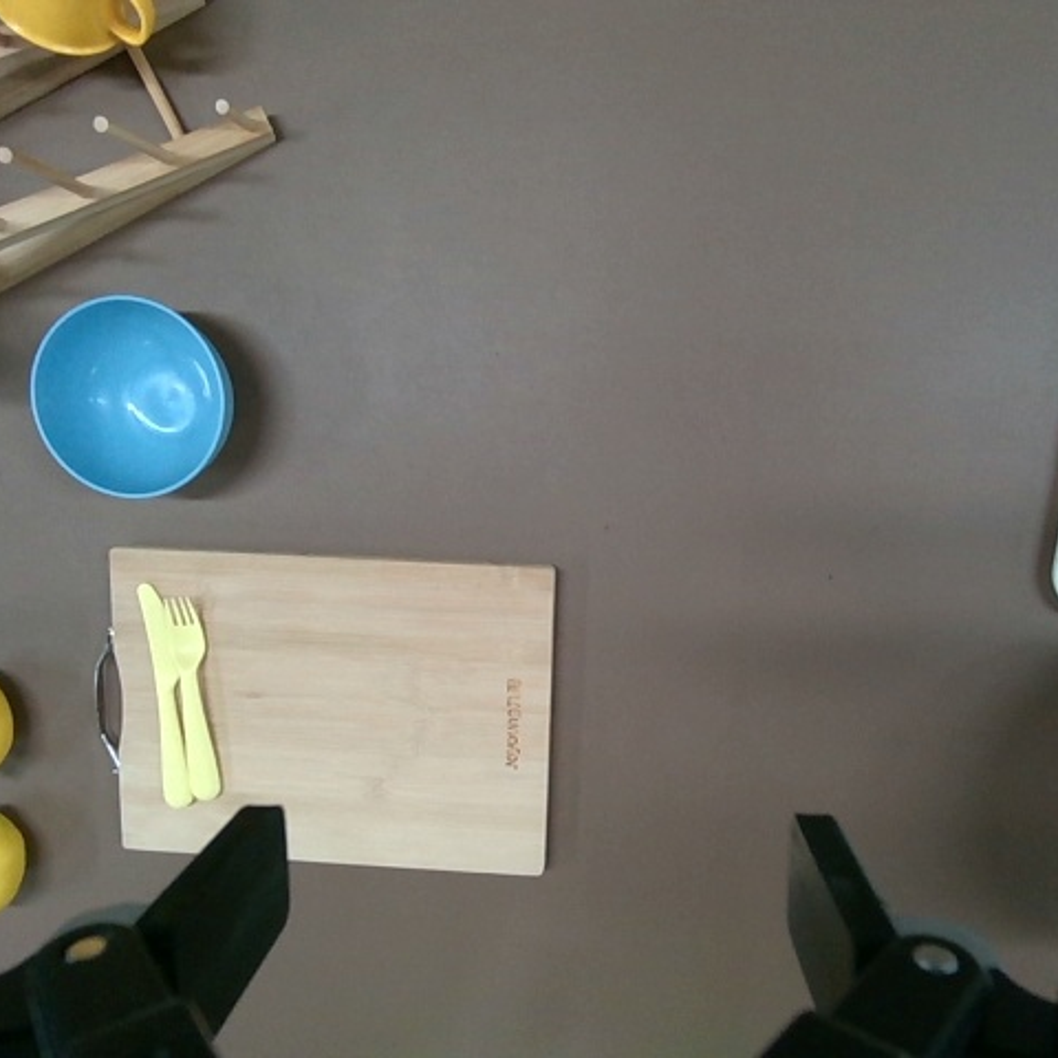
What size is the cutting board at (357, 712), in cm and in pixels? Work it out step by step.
True span ≈ 32.7 cm
Edges: (122, 703), (552, 721)
Apparent span = √((552 − 122)² + (721 − 703)²) = 430 px
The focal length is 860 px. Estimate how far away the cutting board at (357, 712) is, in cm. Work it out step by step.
Depth = focal length × true span ÷ apparent span = 860 × 32.7 ÷ 430 = 65.4 cm
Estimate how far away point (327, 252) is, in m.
0.60
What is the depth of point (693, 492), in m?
0.62
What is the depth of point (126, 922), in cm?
11.4
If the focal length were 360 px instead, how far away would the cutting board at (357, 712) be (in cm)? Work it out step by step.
Depth = focal length × true span ÷ apparent span = 360 × 32.7 ÷ 430 = 27.4 cm
